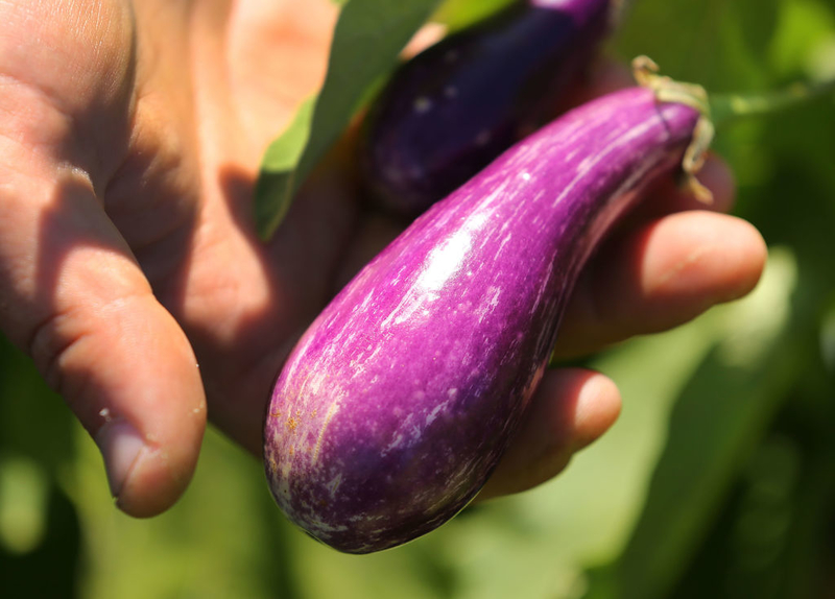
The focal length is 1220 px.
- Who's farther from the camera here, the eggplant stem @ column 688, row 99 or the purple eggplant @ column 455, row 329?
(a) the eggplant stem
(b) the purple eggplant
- a
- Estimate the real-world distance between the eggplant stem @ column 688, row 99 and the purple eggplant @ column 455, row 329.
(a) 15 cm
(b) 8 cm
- b
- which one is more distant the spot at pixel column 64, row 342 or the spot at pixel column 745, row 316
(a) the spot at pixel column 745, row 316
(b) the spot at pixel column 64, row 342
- a
